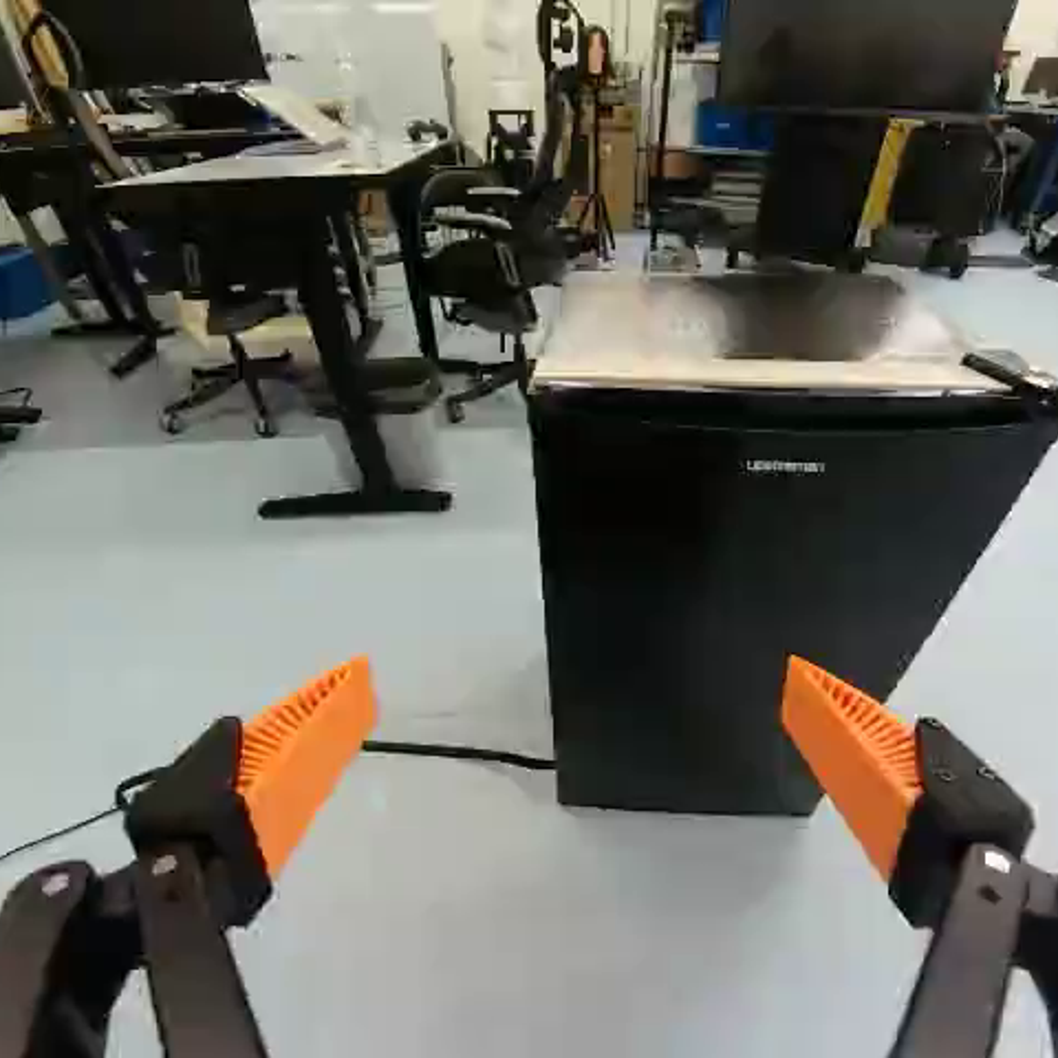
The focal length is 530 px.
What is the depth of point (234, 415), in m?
2.017
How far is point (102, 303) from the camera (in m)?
2.696
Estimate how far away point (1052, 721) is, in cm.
107.9
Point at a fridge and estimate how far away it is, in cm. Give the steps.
Pixel: (739, 596)
Endpoints: (538, 537), (990, 537)
Size in pixels = 990 - 538 = 452 px
Physical size ≈ 45.2 cm
Distance from the camera = focal length · physical size / size in pixels = 530 · 45.2 / 452 = 53.0 cm
